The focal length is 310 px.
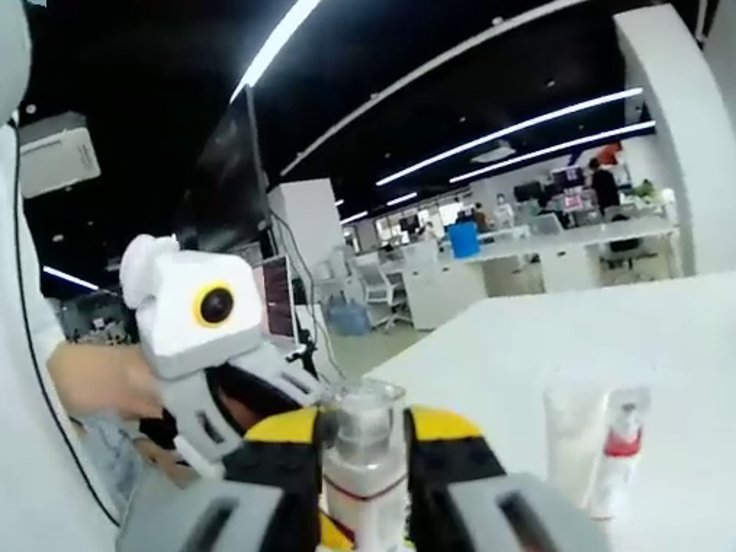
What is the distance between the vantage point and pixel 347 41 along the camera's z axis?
1.955 meters

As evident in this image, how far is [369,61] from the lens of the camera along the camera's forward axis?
90.11 inches

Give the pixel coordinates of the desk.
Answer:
(717, 407)

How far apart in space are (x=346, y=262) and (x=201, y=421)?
13.337 feet

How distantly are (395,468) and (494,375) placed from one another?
1.937 feet

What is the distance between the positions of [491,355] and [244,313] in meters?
0.681

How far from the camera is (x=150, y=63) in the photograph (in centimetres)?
139.8

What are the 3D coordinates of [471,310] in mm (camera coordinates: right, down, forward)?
(410, 136, 1158)

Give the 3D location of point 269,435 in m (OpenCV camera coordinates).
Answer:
(-0.030, 0.049, 0.081)

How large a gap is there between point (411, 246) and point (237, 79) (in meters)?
2.458

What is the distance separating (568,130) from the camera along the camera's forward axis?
4364 millimetres

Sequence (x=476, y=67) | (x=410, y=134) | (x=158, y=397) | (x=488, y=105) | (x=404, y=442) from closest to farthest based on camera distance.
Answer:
(x=404, y=442) → (x=158, y=397) → (x=476, y=67) → (x=488, y=105) → (x=410, y=134)

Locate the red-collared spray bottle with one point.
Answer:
[616,455]

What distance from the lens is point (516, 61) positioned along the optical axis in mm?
2351

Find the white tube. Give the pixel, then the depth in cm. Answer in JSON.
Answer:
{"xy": [572, 439], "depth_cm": 18.8}

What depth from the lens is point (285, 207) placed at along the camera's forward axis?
4.737 m

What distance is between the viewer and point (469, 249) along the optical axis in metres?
2.991

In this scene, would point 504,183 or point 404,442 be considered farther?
point 504,183

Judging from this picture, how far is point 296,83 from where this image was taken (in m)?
2.440

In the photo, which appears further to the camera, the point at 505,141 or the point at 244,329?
the point at 505,141
